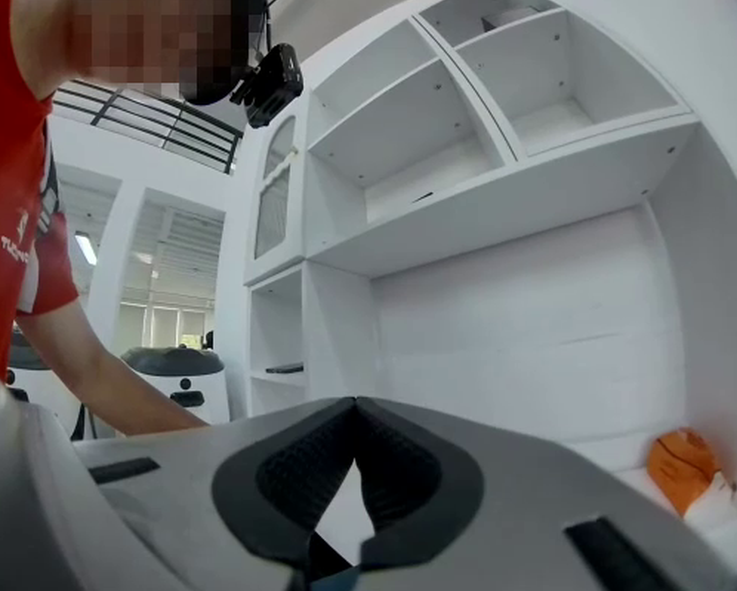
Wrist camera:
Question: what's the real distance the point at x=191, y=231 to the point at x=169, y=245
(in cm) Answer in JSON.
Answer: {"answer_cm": 53.6}

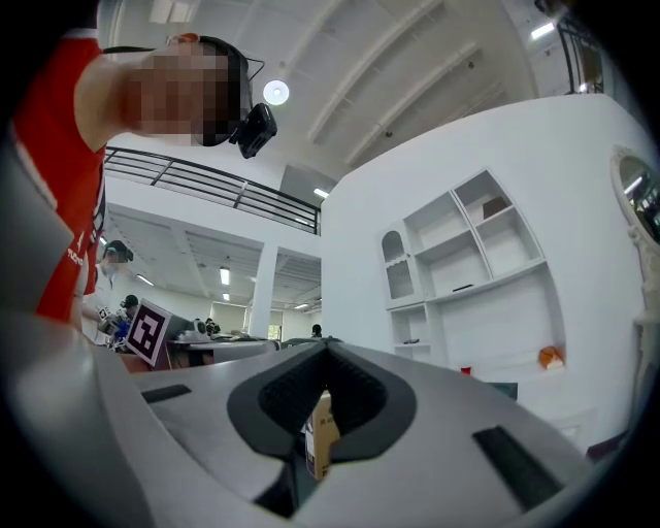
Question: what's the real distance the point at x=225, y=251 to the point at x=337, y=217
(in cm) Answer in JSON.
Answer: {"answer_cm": 209.1}

